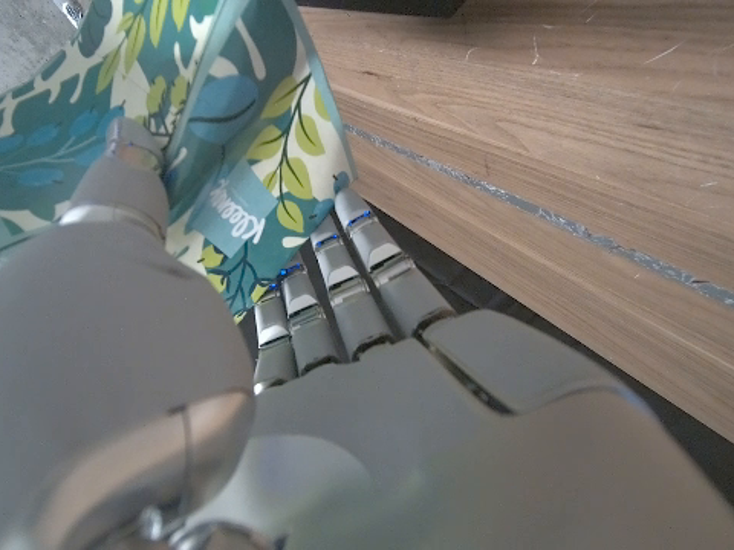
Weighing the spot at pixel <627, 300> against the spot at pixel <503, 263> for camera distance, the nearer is the spot at pixel <627, 300>.
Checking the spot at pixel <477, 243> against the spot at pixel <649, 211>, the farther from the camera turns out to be the spot at pixel <477, 243>.
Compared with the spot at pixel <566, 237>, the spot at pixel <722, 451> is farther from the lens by 8.1 cm.
